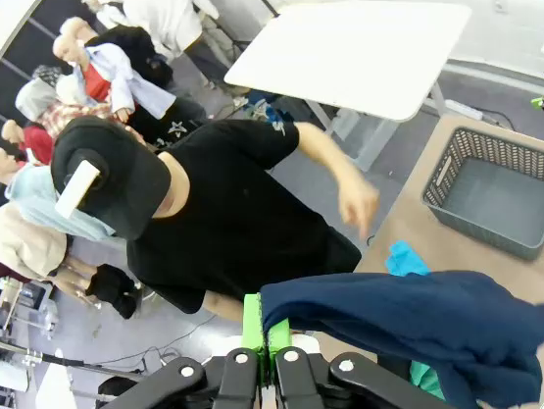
[INFO] farther from lens, the point at (133, 88) or the point at (334, 85): The point at (133, 88).
[INFO] farther item, the point at (217, 326) vs the point at (127, 351): The point at (127, 351).
[INFO] the point at (133, 88)–the point at (66, 5) distance: 4.82 m.
[INFO] 3D dist the point at (334, 85) to the point at (127, 351): 2.74 m.
[INFO] the point at (66, 5) camera depth: 4.84 m.
